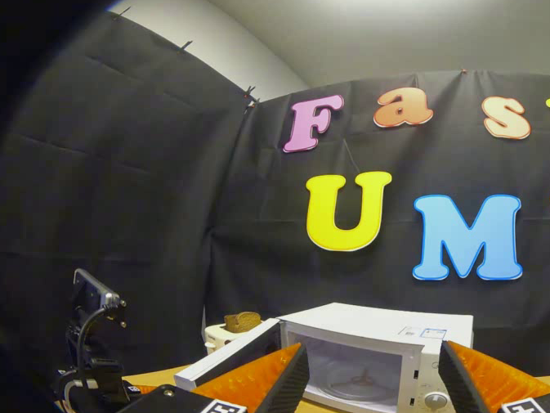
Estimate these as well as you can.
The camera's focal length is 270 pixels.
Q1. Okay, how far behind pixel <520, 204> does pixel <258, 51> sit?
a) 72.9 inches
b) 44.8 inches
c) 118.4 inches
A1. a) 72.9 inches

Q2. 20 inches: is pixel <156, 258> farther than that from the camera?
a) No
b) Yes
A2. b) Yes

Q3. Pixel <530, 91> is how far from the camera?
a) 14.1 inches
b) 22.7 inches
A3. b) 22.7 inches

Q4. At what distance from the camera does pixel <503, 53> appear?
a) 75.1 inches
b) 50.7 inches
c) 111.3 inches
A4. b) 50.7 inches

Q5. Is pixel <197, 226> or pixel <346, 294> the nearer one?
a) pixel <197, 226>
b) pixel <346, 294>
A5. b) pixel <346, 294>

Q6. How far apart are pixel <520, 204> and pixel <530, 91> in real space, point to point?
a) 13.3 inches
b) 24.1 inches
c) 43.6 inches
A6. b) 24.1 inches

